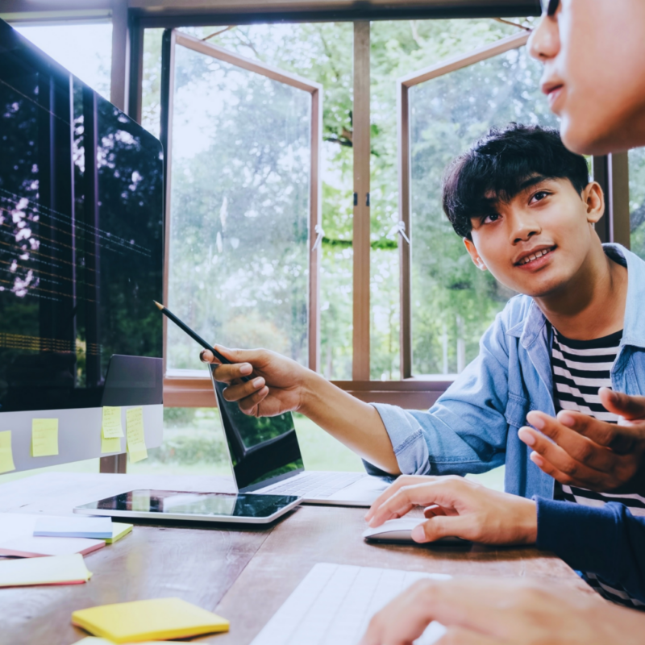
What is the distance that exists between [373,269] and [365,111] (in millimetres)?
605

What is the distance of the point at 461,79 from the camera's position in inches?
83.7

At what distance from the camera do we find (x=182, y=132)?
2166mm

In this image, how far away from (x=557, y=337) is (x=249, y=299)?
1.20 meters

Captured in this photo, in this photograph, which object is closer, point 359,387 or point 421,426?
point 421,426

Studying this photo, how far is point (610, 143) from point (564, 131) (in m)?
0.05

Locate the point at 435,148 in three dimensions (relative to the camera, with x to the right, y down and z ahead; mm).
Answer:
(441, -676, 2143)

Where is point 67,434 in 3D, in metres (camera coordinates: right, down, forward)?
(-0.36, 0.16, 0.77)

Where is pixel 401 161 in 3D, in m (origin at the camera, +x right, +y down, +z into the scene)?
(0.31, -0.63, 2.15)

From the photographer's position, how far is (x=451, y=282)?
2119mm

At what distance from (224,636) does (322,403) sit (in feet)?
2.67

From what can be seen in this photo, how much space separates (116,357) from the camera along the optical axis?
2.93ft

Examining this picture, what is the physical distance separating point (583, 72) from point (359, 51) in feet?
5.84

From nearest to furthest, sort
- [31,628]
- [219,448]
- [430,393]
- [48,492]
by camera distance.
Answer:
[31,628] < [48,492] < [430,393] < [219,448]

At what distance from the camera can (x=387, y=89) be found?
229 cm

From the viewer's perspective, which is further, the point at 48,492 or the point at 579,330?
the point at 579,330

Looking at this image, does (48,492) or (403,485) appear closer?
(403,485)

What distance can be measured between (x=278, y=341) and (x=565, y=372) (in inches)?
45.0

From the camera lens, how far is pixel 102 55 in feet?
7.22

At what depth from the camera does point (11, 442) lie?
67 cm

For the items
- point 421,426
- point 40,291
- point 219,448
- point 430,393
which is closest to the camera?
point 40,291

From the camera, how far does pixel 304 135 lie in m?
2.20

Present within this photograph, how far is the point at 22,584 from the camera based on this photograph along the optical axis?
1.73 feet
